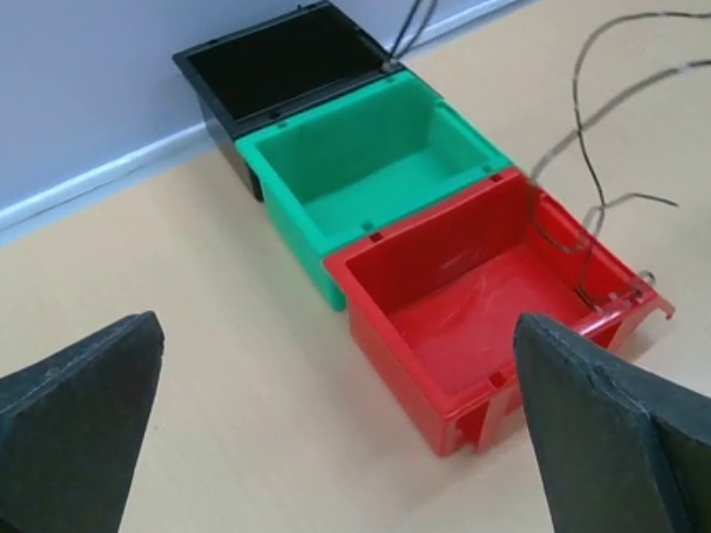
Answer this for the image: the spot at pixel [540, 78] closer to the camera than the spot at pixel [264, 372]?
a: No b: Yes
Answer: a: No
Camera distance of the spot at pixel [665, 211]?
a: 22.5 centimeters b: 48.1 centimeters c: 102.9 centimeters
Answer: b: 48.1 centimeters
Would the spot at pixel [12, 135] be more than 28 centimeters from the camera in this shot?
a: Yes b: No
Answer: a: Yes
distance from camera to the spot at pixel [333, 357]?
a: 42.0 centimeters b: 136.1 centimeters c: 75.6 centimeters d: 23.4 centimeters
Answer: a: 42.0 centimeters
